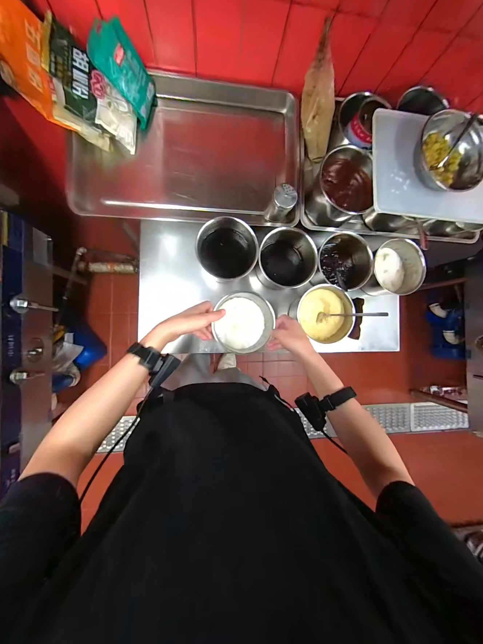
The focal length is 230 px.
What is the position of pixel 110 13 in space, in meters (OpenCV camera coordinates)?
(-0.285, -0.672, 0.510)

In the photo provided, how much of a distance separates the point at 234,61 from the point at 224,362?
127.3 cm

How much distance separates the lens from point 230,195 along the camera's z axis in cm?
72.5

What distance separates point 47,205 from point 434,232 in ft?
4.619

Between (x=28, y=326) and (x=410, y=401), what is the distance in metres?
2.229

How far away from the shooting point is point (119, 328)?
4.690 feet

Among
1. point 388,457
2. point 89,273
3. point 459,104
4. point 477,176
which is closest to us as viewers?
point 388,457

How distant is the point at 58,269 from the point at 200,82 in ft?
2.902

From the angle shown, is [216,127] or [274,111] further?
[216,127]

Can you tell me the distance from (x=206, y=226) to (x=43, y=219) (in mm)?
781

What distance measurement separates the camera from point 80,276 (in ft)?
4.227

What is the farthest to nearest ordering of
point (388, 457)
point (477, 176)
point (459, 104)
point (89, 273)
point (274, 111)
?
point (89, 273) → point (459, 104) → point (274, 111) → point (477, 176) → point (388, 457)

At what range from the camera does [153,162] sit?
70.9 centimetres

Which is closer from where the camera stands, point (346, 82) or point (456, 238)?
point (346, 82)

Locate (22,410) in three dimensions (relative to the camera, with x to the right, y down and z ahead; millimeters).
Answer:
(-733, 297, 784)

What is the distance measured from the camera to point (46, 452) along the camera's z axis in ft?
0.979

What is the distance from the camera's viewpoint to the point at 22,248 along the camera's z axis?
2.675 feet

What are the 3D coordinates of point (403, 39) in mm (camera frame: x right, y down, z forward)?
(391, -685, 567)

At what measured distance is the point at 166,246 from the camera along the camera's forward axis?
689mm

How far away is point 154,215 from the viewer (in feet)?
2.200

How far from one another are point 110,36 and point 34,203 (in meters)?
0.599

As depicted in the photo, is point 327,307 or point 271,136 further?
point 271,136

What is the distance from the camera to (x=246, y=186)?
720 mm
